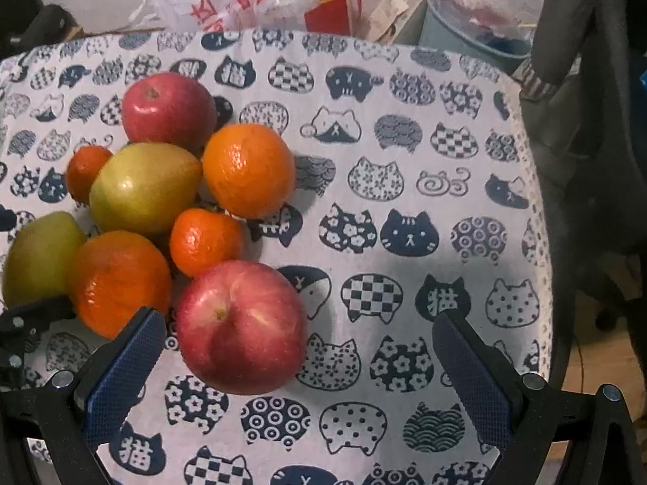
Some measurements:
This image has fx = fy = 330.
Width of the large orange @ (249,166) greater than 10 centimeters? -> nope
Which is nearest the camera out of the large red apple @ (240,314) and the large orange @ (249,166)? -> the large red apple
What depth does the camera see the yellow fruit @ (143,188) at in cm? A rough figure will do. -> roughly 18 centimeters
